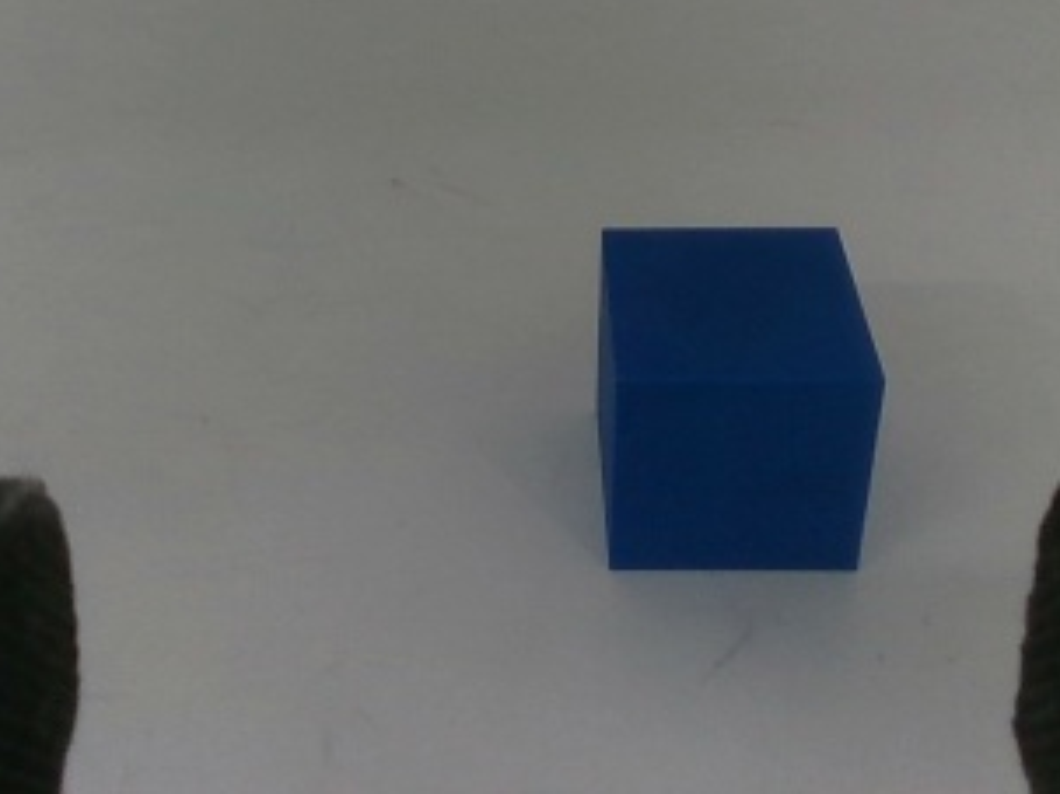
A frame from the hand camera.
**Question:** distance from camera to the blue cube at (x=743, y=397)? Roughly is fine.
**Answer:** 295 millimeters

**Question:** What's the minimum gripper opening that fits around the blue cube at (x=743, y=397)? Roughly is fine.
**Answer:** 52 millimeters

